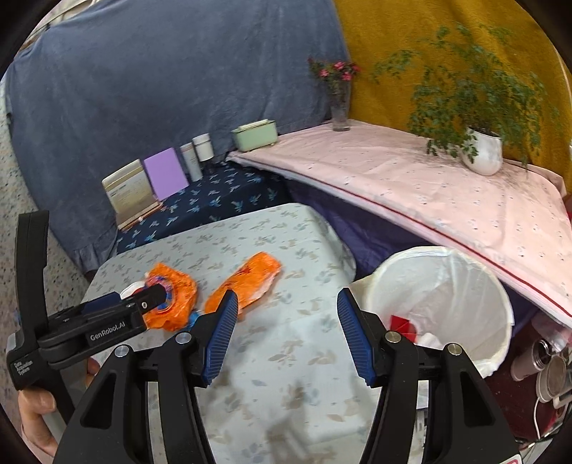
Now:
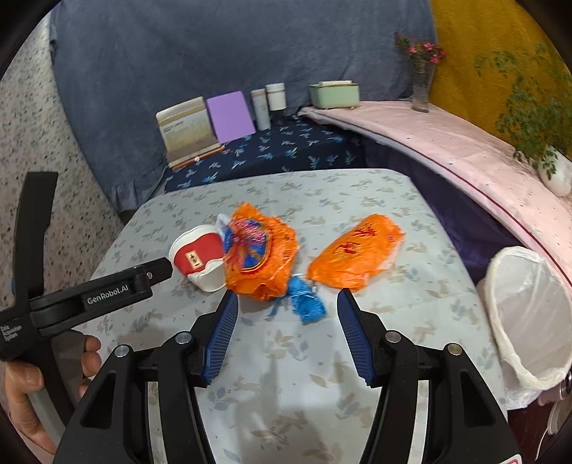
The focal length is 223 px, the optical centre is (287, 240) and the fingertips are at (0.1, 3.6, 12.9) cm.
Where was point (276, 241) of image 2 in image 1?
[179, 288]
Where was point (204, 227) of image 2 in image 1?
[136, 284]
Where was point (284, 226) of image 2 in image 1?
[183, 277]
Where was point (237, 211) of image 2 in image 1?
[153, 270]
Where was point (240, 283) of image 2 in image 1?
[153, 320]
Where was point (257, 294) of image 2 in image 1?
[168, 327]
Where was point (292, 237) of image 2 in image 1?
[189, 284]
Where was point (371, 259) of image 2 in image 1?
[242, 293]
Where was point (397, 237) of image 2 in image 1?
[272, 270]
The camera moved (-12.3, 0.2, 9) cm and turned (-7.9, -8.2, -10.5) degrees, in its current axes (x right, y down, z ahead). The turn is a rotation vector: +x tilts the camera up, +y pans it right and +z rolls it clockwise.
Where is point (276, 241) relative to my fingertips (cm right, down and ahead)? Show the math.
Same point in image 1: (179, 288)
Lens distortion: too large to triangulate
Depth by eye ≈ 26.5 cm
Right of the camera = (x − centre x) × depth / focal length = (276 − 287) × 26.5 / 223 = -1.3 cm
Down from the camera = (y − centre y) × depth / focal length = (241 − 240) × 26.5 / 223 = 0.1 cm
Offset = (right, down, depth) − fingertips = (-1.3, 0.1, 26.5) − (0.1, 3.6, 12.9) = (-1.4, -3.5, 13.6) cm
Would closing now pinch that exact spot? no
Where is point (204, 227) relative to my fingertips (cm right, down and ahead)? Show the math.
Same point in image 1: (136, 284)
Lens distortion: too large to triangulate
Depth by eye ≈ 30.6 cm
Right of the camera ≈ -12.0 cm
Down from the camera ≈ -1.8 cm
Offset = (right, down, depth) − fingertips = (-12.0, -1.8, 30.6) − (0.1, 3.6, 12.9) = (-12.1, -5.4, 17.7) cm
Would closing now pinch that exact spot? no
